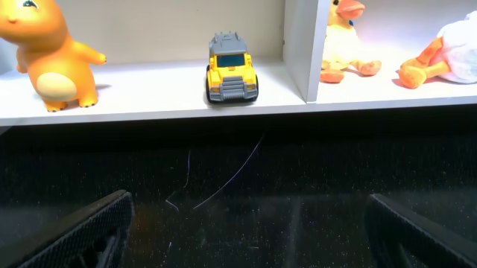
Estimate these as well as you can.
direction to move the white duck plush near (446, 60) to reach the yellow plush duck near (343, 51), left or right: left
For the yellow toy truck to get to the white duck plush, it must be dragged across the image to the right.
